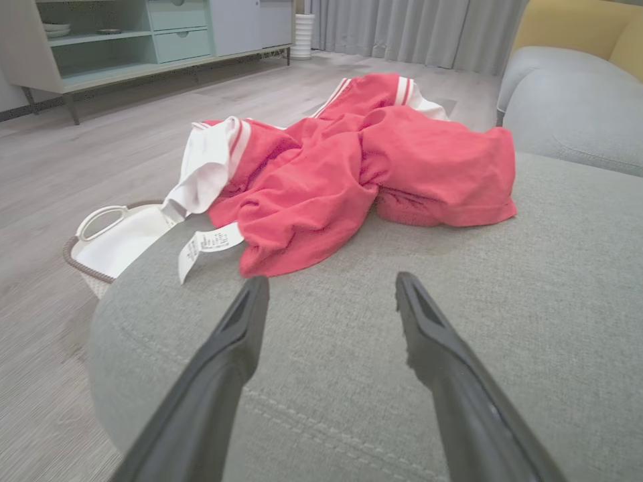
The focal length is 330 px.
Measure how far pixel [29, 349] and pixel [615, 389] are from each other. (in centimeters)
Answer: 86.9 centimeters
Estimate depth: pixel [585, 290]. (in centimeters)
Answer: 22.5 centimeters
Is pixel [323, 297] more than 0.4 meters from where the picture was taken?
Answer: No
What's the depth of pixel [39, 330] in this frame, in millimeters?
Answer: 654 millimeters
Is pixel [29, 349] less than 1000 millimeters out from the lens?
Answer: Yes
